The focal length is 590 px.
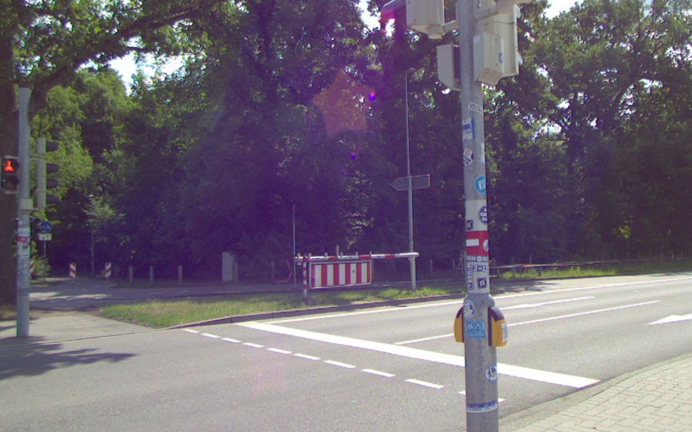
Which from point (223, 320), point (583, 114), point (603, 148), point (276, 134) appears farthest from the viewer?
point (583, 114)

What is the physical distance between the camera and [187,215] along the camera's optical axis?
2864cm

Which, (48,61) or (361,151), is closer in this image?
(48,61)

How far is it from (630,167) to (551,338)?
40419mm

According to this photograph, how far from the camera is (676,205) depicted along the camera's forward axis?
52.1 metres

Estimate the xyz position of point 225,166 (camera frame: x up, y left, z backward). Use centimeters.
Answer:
(199, 509, -2492)

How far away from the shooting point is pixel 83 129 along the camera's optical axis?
50025 mm

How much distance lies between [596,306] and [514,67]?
11253 millimetres

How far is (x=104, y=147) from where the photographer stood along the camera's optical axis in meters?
50.3

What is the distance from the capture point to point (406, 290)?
15.9m

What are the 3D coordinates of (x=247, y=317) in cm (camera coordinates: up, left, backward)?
(-193, 197, -1174)

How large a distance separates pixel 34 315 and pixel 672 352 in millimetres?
11683

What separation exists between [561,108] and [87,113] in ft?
138

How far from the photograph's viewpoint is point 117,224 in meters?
38.8

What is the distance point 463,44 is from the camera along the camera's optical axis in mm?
3013

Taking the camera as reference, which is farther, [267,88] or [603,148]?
[603,148]

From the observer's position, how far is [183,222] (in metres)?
29.3

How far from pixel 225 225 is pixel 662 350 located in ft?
78.2

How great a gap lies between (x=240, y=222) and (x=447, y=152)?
11.4 metres

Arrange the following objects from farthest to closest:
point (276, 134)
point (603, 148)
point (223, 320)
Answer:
point (603, 148) > point (276, 134) > point (223, 320)

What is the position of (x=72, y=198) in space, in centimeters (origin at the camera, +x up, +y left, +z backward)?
(128, 2103, -4514)

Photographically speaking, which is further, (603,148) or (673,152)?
(673,152)

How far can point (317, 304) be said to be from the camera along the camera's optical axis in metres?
13.6
